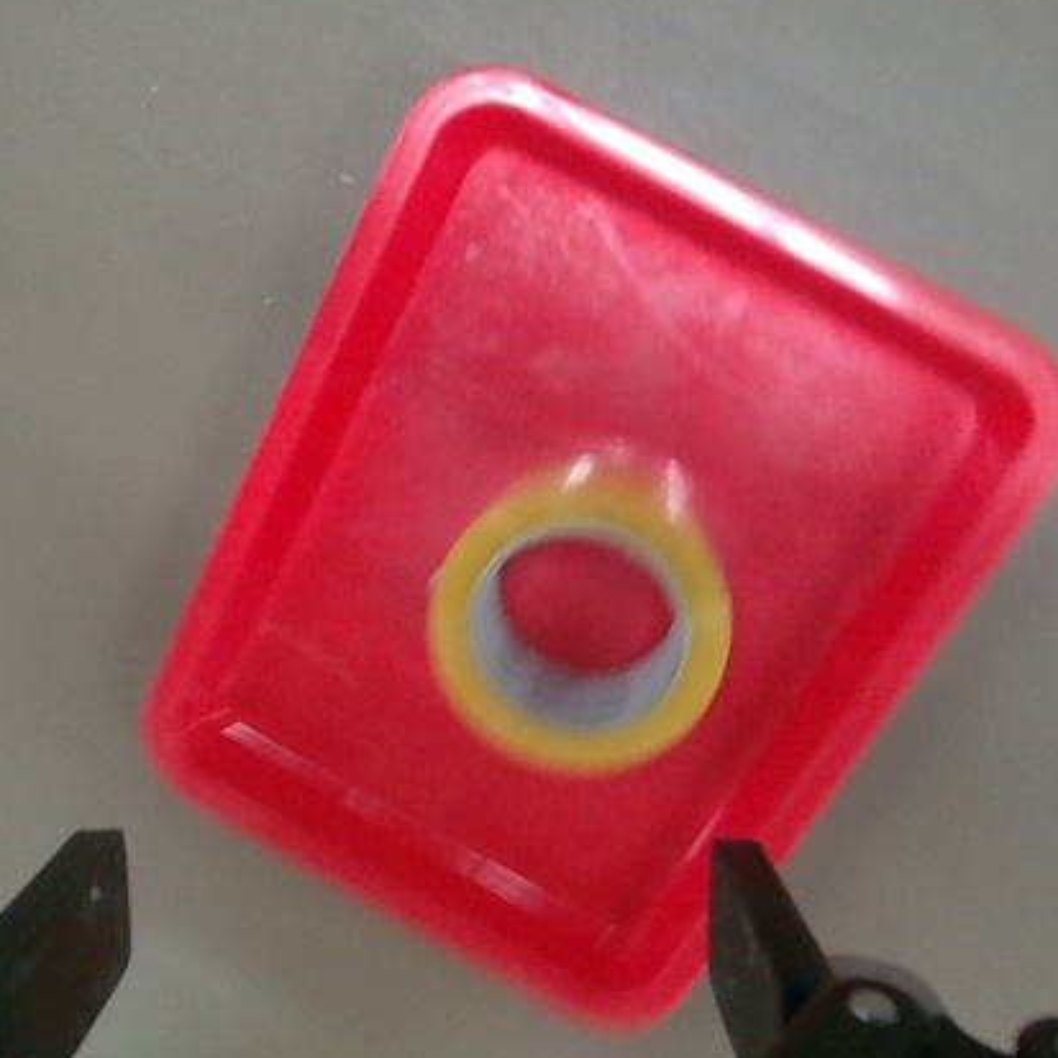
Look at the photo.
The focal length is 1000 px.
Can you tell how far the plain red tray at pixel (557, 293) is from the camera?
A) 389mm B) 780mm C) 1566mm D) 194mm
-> A) 389mm
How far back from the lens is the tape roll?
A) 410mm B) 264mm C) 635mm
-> A) 410mm
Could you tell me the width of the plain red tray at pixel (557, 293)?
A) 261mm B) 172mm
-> A) 261mm
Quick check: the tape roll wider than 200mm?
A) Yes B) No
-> B) No
